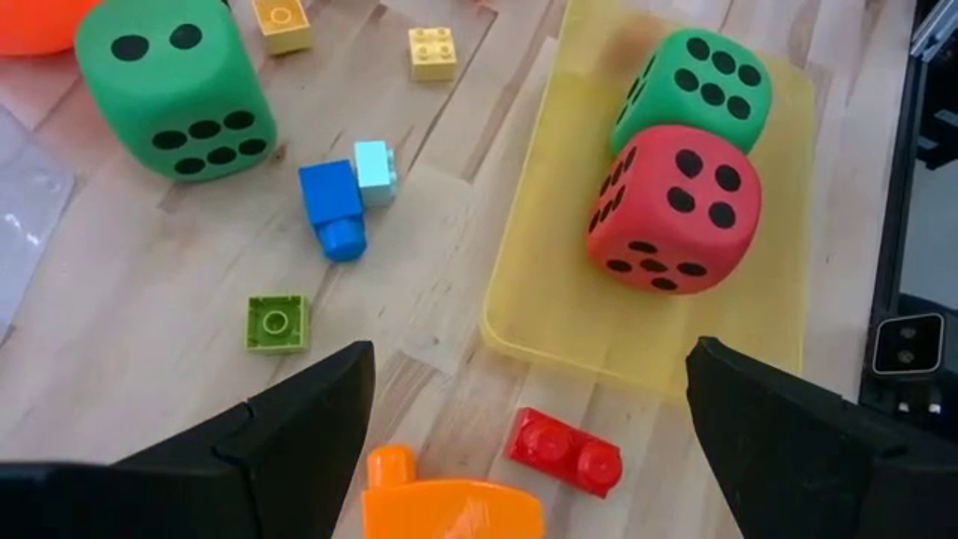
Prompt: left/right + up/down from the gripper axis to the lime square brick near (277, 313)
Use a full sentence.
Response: To center the lime square brick near (277, 313) on the tool axis, the gripper moves 13.2 cm to the left and 6.3 cm down.

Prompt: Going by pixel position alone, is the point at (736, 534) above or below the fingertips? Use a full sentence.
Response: In the image, the point at (736, 534) is below the fingertips.

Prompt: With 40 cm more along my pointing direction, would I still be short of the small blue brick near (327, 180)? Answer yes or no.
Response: no

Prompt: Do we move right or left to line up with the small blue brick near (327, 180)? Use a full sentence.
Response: From the hand's current position, the small blue brick near (327, 180) is to the left.

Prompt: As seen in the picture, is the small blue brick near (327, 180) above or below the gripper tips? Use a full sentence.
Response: The small blue brick near (327, 180) appears above the gripper tips in the picture.

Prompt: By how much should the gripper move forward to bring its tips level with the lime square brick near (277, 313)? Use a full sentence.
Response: Along the tool axis, the lime square brick near (277, 313) sits beyond the tool tip by 16.2 cm.

